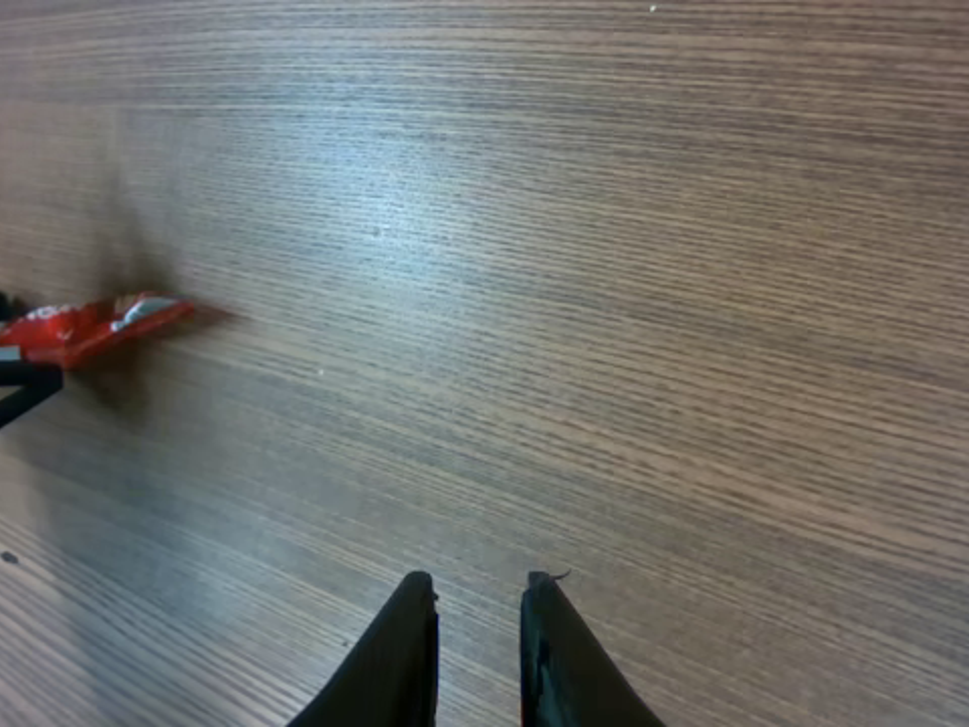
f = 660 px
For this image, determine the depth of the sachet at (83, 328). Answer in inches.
11.4

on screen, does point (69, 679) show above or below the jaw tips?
below

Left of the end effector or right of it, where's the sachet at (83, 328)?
left

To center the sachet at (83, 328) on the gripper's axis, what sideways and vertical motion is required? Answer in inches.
left: 6.9, down: 1.4

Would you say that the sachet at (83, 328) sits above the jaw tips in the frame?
yes

